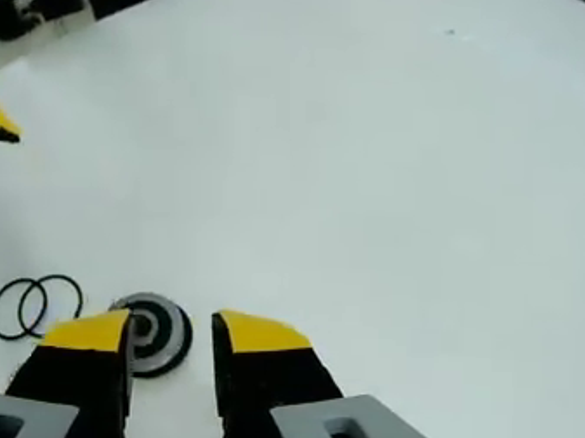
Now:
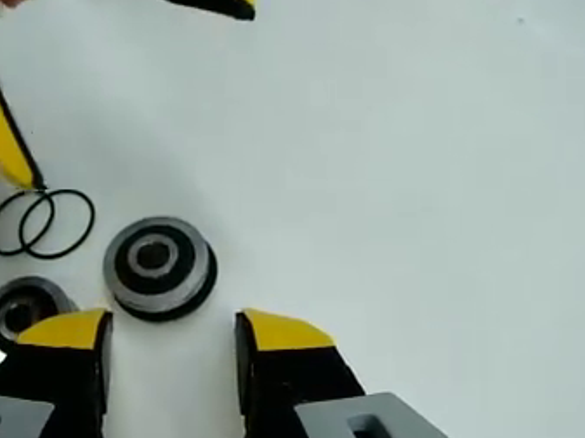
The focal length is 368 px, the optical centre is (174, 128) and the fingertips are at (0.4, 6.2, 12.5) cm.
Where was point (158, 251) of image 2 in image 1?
[142, 322]
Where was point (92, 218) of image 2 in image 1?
[80, 299]
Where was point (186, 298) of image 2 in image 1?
[169, 357]
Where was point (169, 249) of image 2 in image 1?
[150, 321]
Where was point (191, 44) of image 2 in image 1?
[141, 101]
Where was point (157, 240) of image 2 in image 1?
[140, 314]
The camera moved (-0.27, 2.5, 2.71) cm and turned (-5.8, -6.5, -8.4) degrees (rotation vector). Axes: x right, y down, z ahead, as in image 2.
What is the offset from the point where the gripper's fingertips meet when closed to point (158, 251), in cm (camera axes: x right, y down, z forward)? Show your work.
Same point in image 1: (142, 322)
Lens distortion: too large to triangulate
Estimated depth ≈ 13.7 cm
Right of the camera = (x − centre x) × depth ÷ focal length = (158 − 174) × 13.7 ÷ 368 = -0.6 cm
Down from the camera = (y − centre y) × depth ÷ focal length = (251 − 128) × 13.7 ÷ 368 = 4.6 cm
Offset = (right, down, depth) − fingertips = (-0.6, 4.6, 13.7) − (0.4, 6.2, 12.5) = (-1.0, -1.6, 1.2) cm
Between the fingers? maybe
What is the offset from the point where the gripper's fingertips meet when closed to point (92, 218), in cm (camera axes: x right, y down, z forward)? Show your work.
Same point in image 1: (80, 299)
Lens distortion: too large to triangulate
Estimated depth ≈ 17.9 cm
Right of the camera ≈ -4.1 cm
Down from the camera ≈ 4.5 cm
Offset = (right, down, depth) − fingertips = (-4.1, 4.5, 17.9) − (0.4, 6.2, 12.5) = (-4.5, -1.7, 5.4) cm
Between the fingers? no
